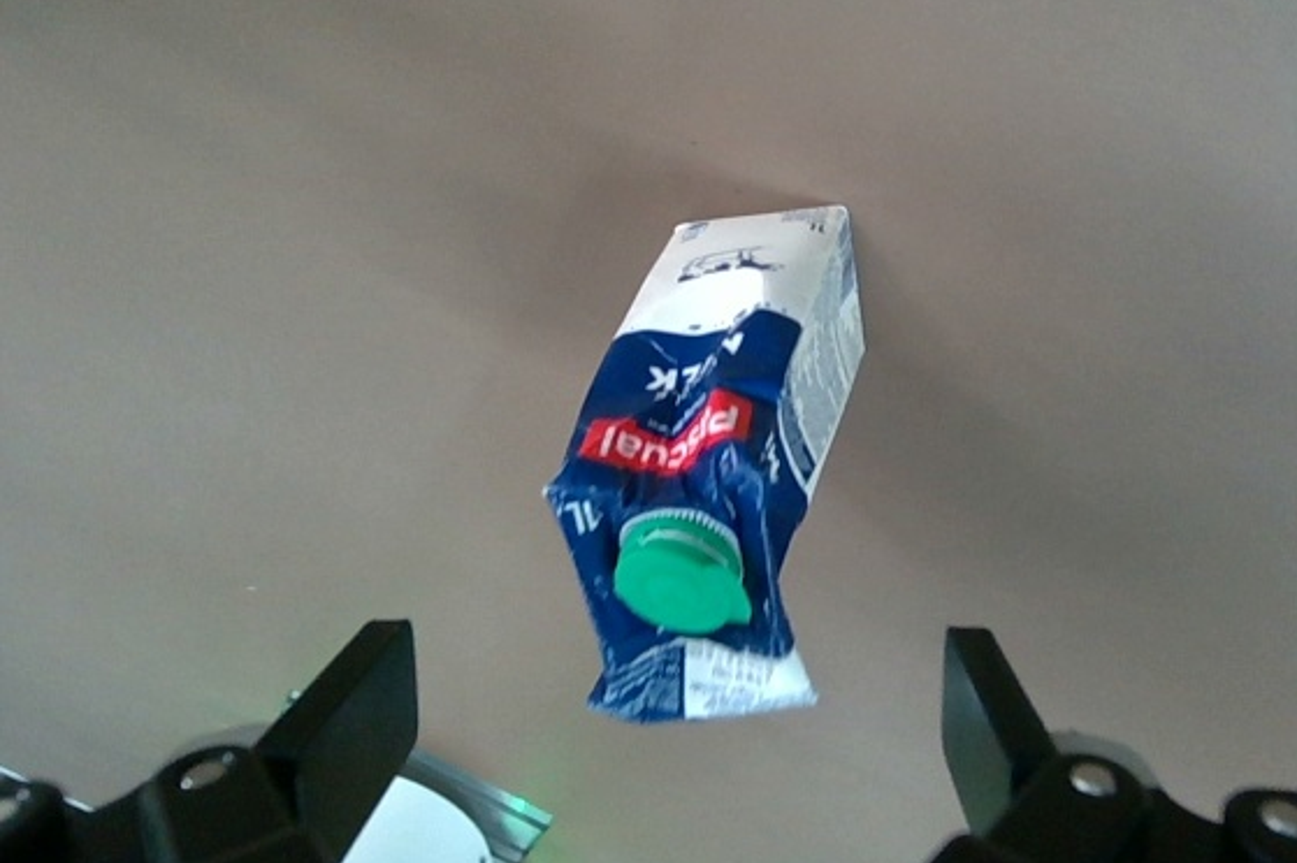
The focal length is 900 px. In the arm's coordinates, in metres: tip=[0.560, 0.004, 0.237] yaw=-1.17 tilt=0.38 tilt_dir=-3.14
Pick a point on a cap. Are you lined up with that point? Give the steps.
Cap: at (678, 578)
Where the gripper would land: (743, 438)
Offset right in the image ≈ -0.012 m
Offset up in the image ≈ -0.023 m
Image right, in the arm's axes = (cos(yaw), sin(yaw)) = (cos(-1.17), sin(-1.17)) = (0.390, -0.921)
Image up, in the arm's axes = (-sin(yaw), cos(yaw)) = (0.921, 0.390)
Move = offset right × image right + offset up × image up = -0.012 × (0.390, -0.921) + (-0.023) × (0.921, 0.390) = (-0.026, 0.002) m
Goal = tip + move = (0.560, 0.004) + (-0.026, 0.002) = (0.534, 0.006) m
Distance to move = √((-0.026)² + 0.002²) = 0.026 m
Lined up (within 0.02 m)? 0.026 ≥ 0.02, so no
